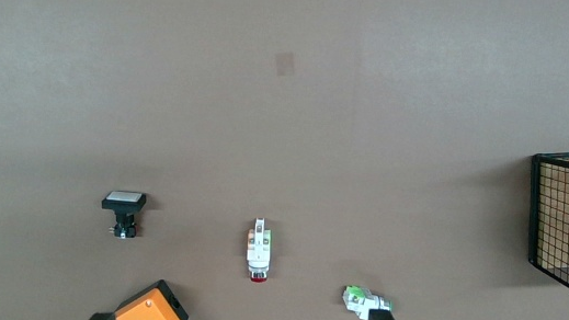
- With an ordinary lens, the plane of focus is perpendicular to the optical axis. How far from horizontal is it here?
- 9°
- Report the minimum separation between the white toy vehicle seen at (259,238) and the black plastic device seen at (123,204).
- 144 millimeters
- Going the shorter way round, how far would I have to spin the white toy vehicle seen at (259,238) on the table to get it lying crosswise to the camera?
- 90°
